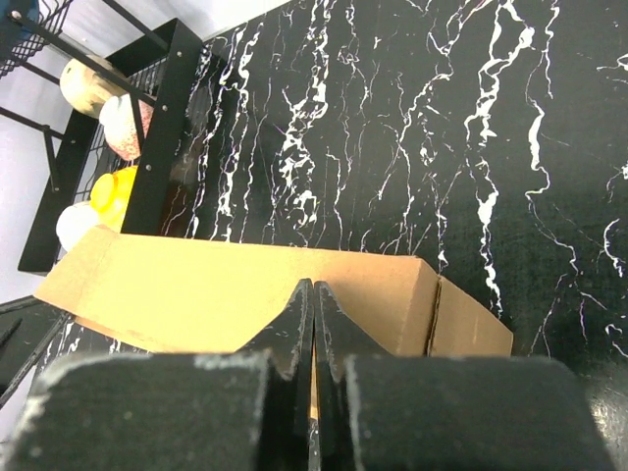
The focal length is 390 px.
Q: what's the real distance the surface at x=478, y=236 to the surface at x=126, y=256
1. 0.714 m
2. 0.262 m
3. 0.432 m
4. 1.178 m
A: 2. 0.262 m
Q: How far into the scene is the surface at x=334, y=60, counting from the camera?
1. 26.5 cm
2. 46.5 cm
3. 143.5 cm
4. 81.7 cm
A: 2. 46.5 cm
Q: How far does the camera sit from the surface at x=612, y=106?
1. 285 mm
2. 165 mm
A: 1. 285 mm
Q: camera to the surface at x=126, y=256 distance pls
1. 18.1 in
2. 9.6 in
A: 2. 9.6 in
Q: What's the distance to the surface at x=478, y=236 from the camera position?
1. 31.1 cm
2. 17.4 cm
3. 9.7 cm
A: 1. 31.1 cm
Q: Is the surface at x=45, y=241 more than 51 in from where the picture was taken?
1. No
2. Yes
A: 1. No
